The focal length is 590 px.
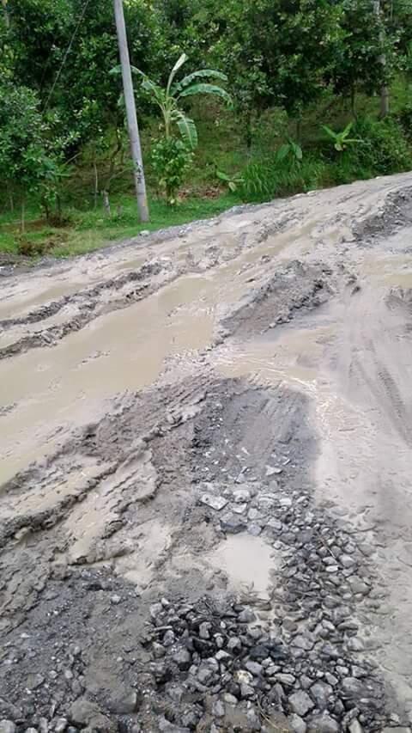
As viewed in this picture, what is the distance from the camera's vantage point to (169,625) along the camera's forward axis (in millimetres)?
3035

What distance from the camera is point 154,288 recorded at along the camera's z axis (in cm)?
815

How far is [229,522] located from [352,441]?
1340mm

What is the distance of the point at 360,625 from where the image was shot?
305 centimetres

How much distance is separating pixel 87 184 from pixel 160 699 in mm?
14568

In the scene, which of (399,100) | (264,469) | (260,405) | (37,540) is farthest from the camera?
(399,100)

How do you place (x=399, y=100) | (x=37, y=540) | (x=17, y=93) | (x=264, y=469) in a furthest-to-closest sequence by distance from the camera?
(x=399, y=100), (x=17, y=93), (x=264, y=469), (x=37, y=540)

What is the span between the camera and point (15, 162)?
10.5 metres

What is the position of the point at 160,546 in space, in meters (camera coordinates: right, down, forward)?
(-0.28, 1.10, 3.64)

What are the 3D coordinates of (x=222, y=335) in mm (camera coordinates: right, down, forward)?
(187, -345, 6641)

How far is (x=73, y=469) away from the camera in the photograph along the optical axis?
170 inches

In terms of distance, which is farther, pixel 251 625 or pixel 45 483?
pixel 45 483

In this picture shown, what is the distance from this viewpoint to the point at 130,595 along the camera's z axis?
10.7ft

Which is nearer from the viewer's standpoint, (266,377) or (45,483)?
(45,483)

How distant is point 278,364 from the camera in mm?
5918

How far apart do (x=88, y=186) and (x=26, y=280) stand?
7.61 meters

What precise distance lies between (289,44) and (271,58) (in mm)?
532

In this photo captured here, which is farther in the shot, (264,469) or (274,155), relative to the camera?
(274,155)

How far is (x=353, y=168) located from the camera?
52.6ft

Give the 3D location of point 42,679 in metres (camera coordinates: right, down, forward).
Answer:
(-0.76, 1.45, 2.76)

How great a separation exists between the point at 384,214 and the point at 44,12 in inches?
336

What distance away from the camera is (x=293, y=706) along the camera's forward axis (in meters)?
2.65

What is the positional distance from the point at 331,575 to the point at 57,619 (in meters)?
1.51
